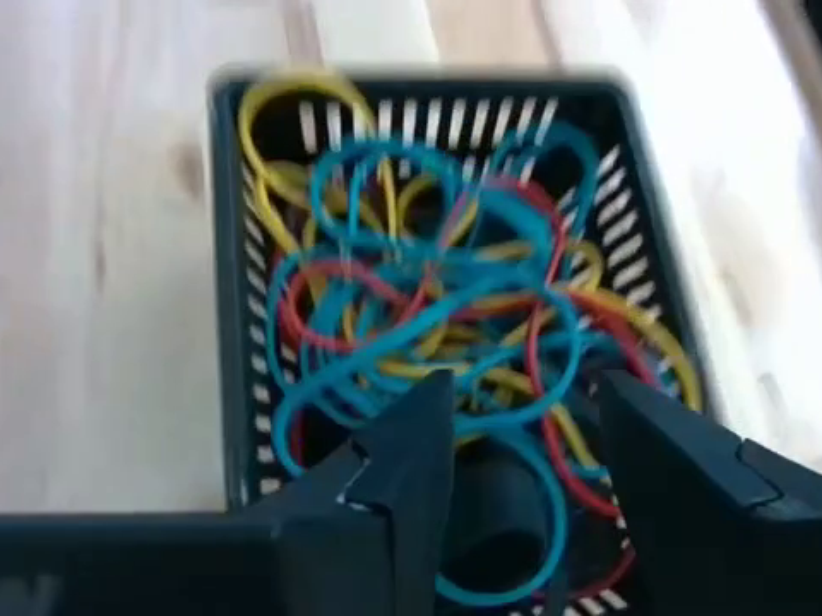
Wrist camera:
Given the gripper's current pointing direction, how far ahead of the fingertips is the bin at <237, 300>, in centimeters? Round it. Return JSON.
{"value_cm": 2}
how much to move the arm left or right and up or down so it lines up with the bin at <237, 300>
Answer in centimeters. Round it. Return JSON. Use signs: + is right and down.
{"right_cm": -6, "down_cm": -1}
